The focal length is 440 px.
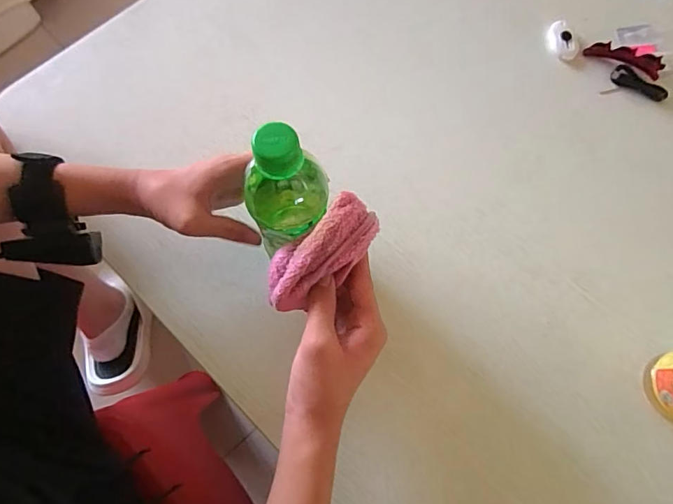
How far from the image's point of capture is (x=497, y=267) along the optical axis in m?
0.476

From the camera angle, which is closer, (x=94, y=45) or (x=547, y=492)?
(x=547, y=492)

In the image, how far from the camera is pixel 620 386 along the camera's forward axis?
43.6 centimetres

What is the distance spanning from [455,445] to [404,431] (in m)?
0.051

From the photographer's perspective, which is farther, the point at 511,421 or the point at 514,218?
the point at 514,218

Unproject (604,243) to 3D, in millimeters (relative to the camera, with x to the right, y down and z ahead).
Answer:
(303, -10, 492)

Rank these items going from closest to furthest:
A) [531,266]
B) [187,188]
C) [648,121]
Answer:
[187,188], [531,266], [648,121]

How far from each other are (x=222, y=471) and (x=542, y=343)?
426mm

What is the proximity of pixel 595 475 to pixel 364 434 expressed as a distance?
220mm

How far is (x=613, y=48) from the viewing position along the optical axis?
55.2 centimetres

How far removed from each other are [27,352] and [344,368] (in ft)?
1.013

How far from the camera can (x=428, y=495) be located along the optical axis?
1.353 ft

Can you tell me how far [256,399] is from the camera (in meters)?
0.438

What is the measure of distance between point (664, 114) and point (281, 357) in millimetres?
542

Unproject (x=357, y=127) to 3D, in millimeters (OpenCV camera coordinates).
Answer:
(25, -148, 530)

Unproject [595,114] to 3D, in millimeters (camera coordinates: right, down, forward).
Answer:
(321, -171, 542)

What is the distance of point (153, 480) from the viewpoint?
1.460 feet

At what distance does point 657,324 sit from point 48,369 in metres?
0.615

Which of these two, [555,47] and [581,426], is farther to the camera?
[555,47]

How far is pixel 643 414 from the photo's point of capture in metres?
0.424

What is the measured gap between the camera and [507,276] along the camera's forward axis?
473 mm

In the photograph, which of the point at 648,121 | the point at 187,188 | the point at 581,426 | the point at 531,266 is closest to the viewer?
the point at 187,188

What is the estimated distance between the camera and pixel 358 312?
1.112ft
